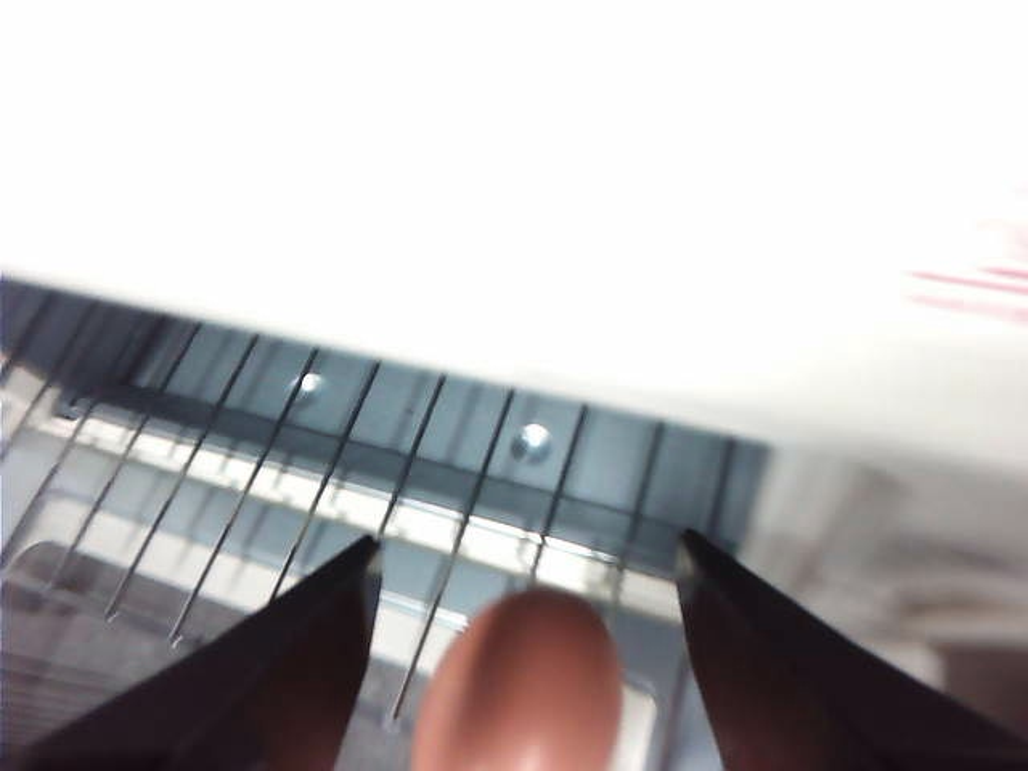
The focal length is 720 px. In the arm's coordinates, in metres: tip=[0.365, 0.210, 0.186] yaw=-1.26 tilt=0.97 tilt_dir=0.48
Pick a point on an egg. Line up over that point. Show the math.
Egg: pixel (493, 678)
Where the gripper would land: (532, 557)
Error right in the picture ≈ -0.004 m
Error up in the picture ≈ -0.021 m
Picture right, in the arm's axes = (cos(yaw), sin(yaw)) = (cos(-1.26), sin(-1.26)) = (0.306, -0.952)
Picture up, in the arm's axes = (-sin(yaw), cos(yaw)) = (0.952, 0.306)
Move = error right × picture right + error up × picture up = -0.004 × (0.306, -0.952) + (-0.021) × (0.952, 0.306) = (-0.021, -0.003) m
Goal = tip + move = (0.365, 0.210) + (-0.021, -0.003) = (0.344, 0.207) m
Length of the move = √((-0.021)² + (-0.003)²) = 0.021 m
Already lined up (within 0.02 m)? 0.021 ≥ 0.02, so no
